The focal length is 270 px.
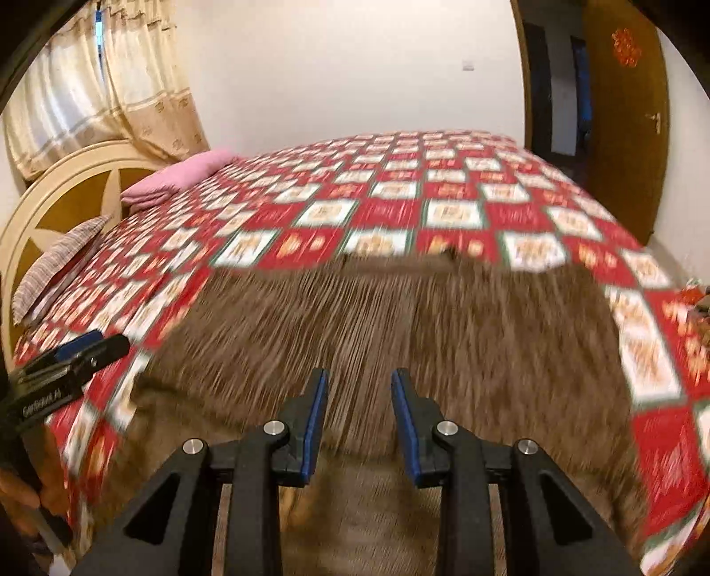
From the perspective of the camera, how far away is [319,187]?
1.631 feet

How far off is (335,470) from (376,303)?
129 millimetres

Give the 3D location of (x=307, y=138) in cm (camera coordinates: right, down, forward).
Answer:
(-37.9, -126.5, 177.0)

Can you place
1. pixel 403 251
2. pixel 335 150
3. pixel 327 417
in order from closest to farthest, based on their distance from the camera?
1. pixel 327 417
2. pixel 403 251
3. pixel 335 150

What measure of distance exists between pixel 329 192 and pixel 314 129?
1.698 m

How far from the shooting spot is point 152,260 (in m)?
0.457

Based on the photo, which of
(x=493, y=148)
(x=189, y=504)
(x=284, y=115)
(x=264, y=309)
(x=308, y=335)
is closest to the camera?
(x=189, y=504)

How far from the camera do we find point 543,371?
5.67 inches

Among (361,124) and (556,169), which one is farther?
(361,124)

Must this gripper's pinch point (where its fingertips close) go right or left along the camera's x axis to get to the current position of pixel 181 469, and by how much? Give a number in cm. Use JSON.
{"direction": "left", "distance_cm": 4.7}

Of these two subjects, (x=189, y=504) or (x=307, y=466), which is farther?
(x=307, y=466)

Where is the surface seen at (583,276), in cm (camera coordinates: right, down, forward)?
(19.5, -2.5, 17.4)

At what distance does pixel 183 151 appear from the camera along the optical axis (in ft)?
4.362

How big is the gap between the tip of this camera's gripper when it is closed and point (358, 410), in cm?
3.8

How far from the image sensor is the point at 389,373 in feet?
0.551

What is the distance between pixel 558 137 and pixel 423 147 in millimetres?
3576

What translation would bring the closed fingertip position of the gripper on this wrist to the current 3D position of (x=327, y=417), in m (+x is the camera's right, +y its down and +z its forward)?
(-0.020, 0.032, 0.026)

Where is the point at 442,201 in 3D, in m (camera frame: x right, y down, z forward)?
(0.127, -0.156, 0.375)

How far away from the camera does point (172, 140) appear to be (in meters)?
1.229

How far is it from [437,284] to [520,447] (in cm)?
17.6

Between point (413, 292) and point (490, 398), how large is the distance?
10.7cm

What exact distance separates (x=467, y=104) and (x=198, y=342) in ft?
7.053

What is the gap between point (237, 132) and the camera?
1653 millimetres

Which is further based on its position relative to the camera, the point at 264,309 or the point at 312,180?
the point at 312,180

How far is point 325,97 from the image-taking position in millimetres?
1547

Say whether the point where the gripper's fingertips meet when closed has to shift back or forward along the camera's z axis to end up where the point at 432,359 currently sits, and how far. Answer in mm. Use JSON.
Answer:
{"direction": "forward", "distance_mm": 42}

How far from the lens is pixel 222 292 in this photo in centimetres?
27.0
